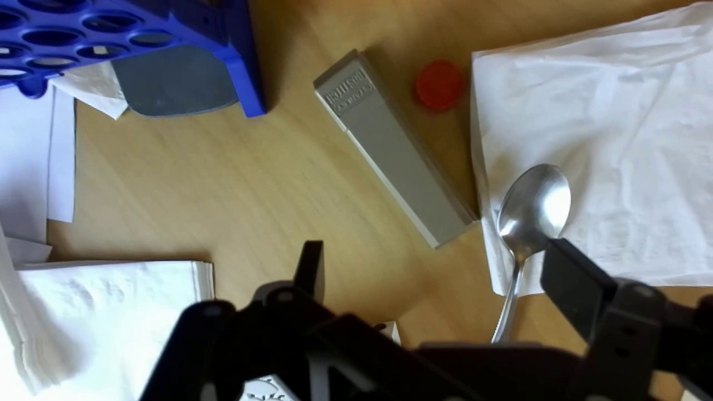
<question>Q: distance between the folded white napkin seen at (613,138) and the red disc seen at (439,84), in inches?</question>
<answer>4.4</answer>
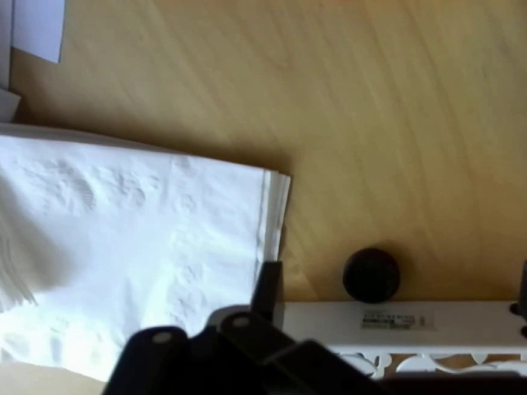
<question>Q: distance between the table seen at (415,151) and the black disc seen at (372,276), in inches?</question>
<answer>2.7</answer>
